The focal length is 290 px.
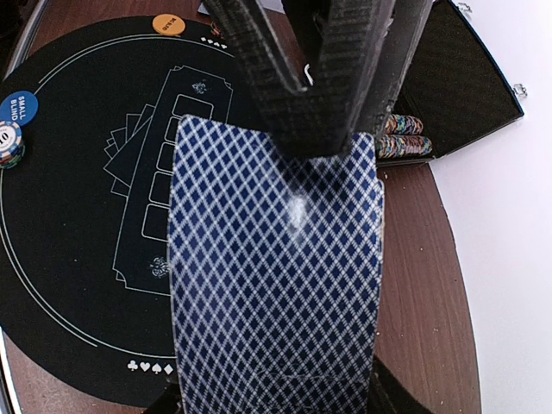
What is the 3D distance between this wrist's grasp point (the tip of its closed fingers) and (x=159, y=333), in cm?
18.2

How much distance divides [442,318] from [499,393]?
0.270 metres

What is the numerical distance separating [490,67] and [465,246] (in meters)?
0.355

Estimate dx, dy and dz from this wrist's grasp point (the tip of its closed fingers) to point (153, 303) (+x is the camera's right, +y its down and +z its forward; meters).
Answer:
(-0.113, 0.033, 0.142)

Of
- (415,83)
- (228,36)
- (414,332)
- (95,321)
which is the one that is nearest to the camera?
(228,36)

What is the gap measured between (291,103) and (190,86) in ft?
1.033

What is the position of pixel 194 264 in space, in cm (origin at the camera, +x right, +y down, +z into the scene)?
(-2.0, 1.4, 6.7)

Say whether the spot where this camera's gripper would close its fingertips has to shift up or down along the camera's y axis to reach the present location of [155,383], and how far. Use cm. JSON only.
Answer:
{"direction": "down", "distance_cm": 10.2}

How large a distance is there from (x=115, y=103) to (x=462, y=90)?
22.67 inches

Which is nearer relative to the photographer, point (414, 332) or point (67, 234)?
point (67, 234)

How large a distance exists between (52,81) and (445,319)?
67.3cm

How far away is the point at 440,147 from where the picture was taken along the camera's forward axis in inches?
20.29

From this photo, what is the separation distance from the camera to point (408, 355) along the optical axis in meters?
0.364

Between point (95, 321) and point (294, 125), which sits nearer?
point (294, 125)

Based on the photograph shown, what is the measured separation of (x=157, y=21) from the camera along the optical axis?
1.098 feet

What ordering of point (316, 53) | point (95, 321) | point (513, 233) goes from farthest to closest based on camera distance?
point (513, 233)
point (95, 321)
point (316, 53)

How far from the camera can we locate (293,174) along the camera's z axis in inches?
2.93

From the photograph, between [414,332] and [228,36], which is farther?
[414,332]

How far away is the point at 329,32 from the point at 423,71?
0.593 metres

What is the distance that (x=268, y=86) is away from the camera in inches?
2.45

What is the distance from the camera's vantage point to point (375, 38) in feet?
0.164

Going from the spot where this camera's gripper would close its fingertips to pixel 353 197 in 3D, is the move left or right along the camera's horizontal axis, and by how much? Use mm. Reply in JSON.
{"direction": "right", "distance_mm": 18}

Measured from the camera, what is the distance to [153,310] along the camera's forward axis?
23.1 cm

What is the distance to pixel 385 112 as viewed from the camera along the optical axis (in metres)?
0.105

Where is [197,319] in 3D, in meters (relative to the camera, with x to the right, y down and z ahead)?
(-0.019, 0.027, 0.064)

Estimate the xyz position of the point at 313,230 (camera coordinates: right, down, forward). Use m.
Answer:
(0.009, 0.007, 0.076)

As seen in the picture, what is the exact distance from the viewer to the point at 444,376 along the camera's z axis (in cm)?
39.2
